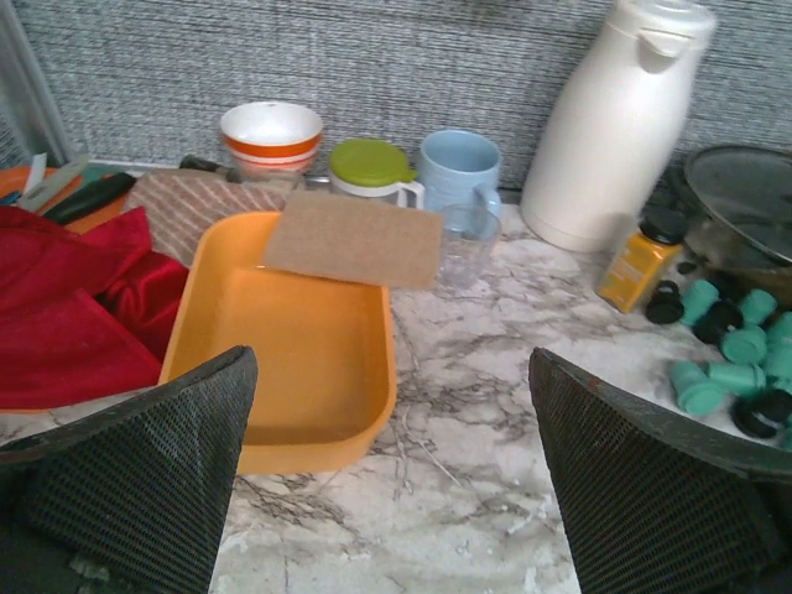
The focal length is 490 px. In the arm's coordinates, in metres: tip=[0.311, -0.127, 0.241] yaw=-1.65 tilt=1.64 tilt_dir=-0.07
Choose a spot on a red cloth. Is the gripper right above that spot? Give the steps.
Red cloth: at (89, 302)
Going straight down, the gripper lands at: (346, 572)
Offset right in the image ~ -0.213 m
Offset up in the image ~ 0.166 m
Image right, in the arm's axes = (cos(yaw), sin(yaw)) = (cos(-1.65), sin(-1.65)) = (-0.079, -0.997)
Image up, in the arm's axes = (-sin(yaw), cos(yaw)) = (0.997, -0.079)
Move = offset right * image right + offset up * image up = -0.213 * (-0.079, -0.997) + 0.166 * (0.997, -0.079) = (0.182, 0.199) m
New position = tip + move = (0.311, -0.127) + (0.182, 0.199) = (0.493, 0.072) m
Length of the move = sqrt(0.182**2 + 0.199**2) = 0.270 m
Lined up (within 0.02 m)? 0.270 >= 0.02, so no
